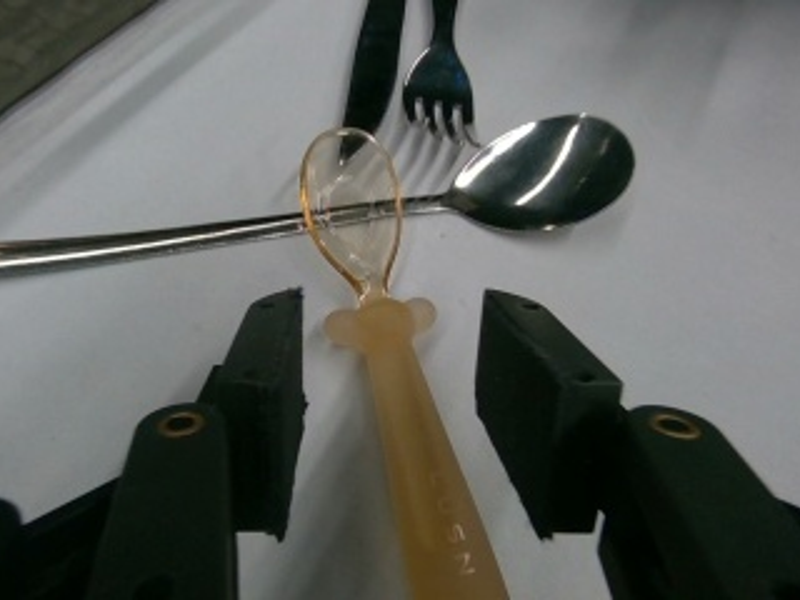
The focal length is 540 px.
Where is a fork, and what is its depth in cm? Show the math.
Pixel: (438, 93)
Edges: (405, 80), (462, 72)
Size in pixels = √((462 - 405)² + (80 - 72)²) = 58 px
True size ≈ 2.0 cm
Distance = focal length · true size / size in pixels = 540 · 2.0 / 58 = 18.6 cm
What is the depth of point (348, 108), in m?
0.171
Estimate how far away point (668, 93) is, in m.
0.196
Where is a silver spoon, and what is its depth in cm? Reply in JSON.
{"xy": [548, 173], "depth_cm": 15.0}
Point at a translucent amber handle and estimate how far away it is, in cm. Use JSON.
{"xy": [448, 558], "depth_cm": 9.9}
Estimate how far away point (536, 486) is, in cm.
7.7
